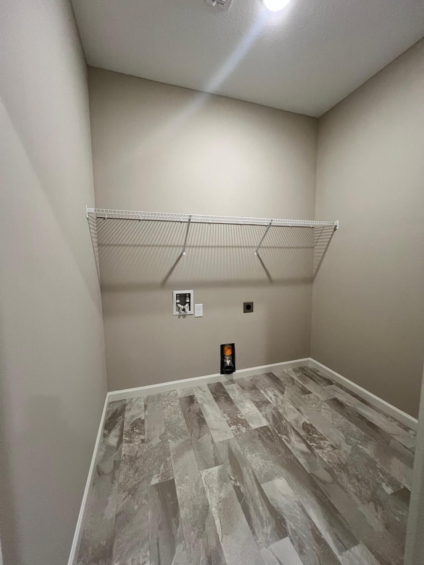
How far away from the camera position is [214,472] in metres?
1.16

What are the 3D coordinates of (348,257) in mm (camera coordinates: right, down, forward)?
(1167, -216, 1858)

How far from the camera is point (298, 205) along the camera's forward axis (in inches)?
82.8

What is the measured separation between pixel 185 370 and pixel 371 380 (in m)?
1.52

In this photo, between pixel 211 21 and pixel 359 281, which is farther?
pixel 359 281

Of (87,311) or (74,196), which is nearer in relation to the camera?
(74,196)

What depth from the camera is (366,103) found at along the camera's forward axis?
1.65m

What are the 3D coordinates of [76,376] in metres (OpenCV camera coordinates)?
(-0.60, 0.42, 0.97)

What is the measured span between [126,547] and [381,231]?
2260 millimetres

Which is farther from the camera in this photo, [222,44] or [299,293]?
[299,293]

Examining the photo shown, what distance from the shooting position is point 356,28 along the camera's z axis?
125 cm

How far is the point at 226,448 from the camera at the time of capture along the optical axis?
1313 millimetres

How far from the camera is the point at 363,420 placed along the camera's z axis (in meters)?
1.54

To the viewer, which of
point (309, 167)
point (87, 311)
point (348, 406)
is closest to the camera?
point (87, 311)

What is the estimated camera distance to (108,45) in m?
1.33

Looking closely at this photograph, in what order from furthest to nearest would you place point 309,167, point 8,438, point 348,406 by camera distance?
1. point 309,167
2. point 348,406
3. point 8,438

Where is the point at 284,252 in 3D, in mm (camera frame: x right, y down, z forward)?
(705, -290, 2107)

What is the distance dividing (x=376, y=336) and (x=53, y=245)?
210cm

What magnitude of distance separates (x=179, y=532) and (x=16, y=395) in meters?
0.94

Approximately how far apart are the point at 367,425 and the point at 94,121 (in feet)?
9.29

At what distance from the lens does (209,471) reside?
1.17m

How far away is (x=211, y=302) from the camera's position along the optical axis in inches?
76.2

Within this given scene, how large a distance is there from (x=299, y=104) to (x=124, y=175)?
162 centimetres
